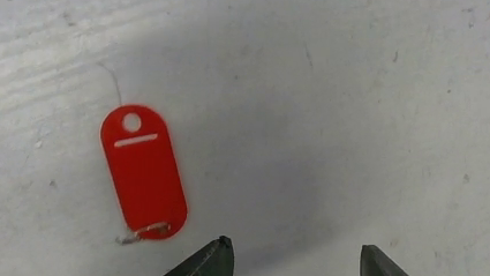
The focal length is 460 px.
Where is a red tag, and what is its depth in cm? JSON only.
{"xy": [135, 140], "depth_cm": 15.6}
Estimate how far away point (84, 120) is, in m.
0.150
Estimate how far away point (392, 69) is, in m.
0.179
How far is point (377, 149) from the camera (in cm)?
18.6
